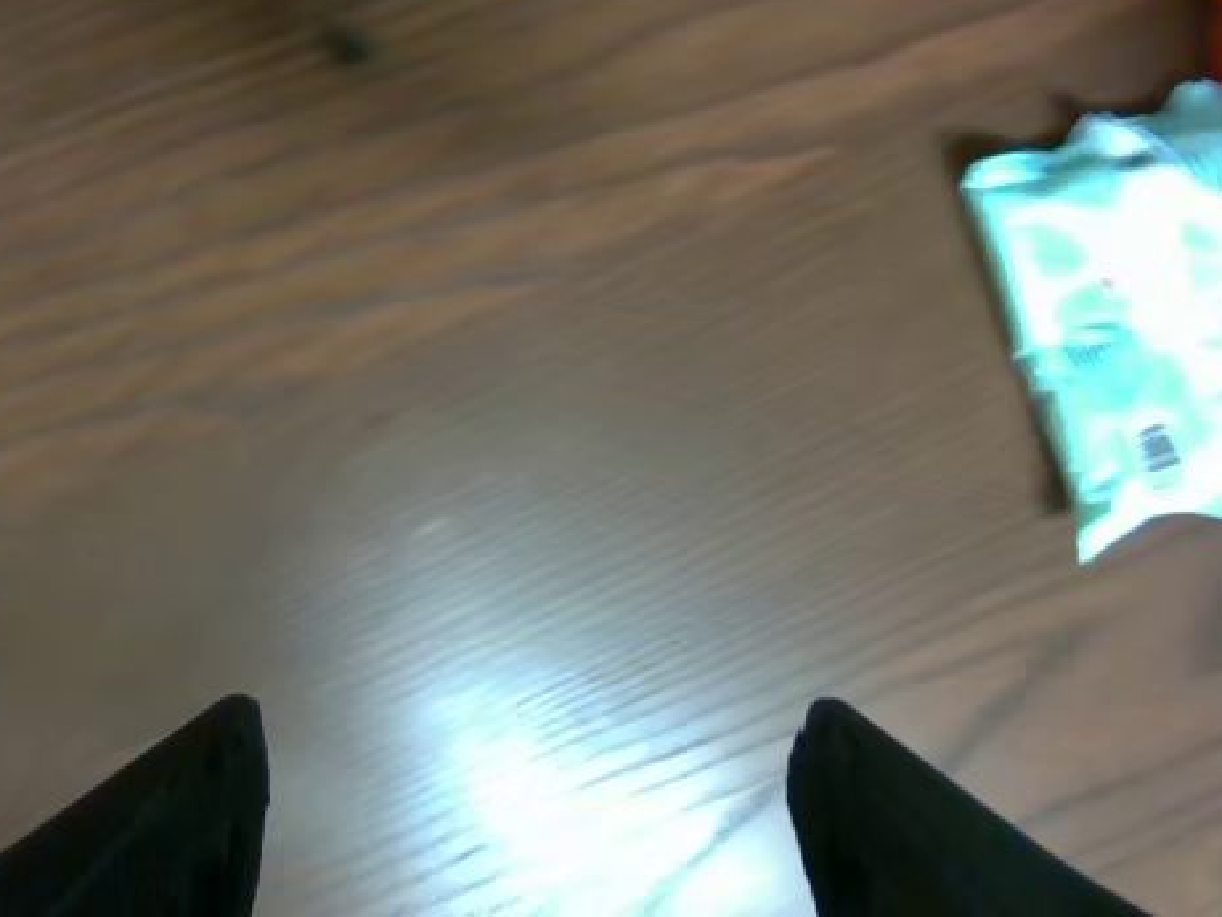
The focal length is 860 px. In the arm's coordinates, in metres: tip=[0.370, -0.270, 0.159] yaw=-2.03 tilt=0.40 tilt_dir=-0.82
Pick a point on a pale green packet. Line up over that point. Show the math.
Pale green packet: pixel (1133, 226)
Going straight down, the gripper lands at: (436, 507)
Gap right in the picture ~ 0.200 m
Gap up in the picture ~ 0.085 m
Picture right, in the arm's axes = (cos(yaw), sin(yaw)) = (cos(-2.03), sin(-2.03)) = (-0.443, -0.896)
Picture up, in the arm's axes = (-sin(yaw), cos(yaw)) = (0.896, -0.443)
Move = gap right * picture right + gap up * picture up = 0.200 * (-0.443, -0.896) + 0.085 * (0.896, -0.443) = (-0.012, -0.217) m
New position = tip + move = (0.370, -0.270) + (-0.012, -0.217) = (0.358, -0.487) m
Distance to move = sqrt((-0.012)**2 + (-0.217)**2) = 0.217 m
Lined up before the move (within 0.02 m)? 0.217 >= 0.02, so no
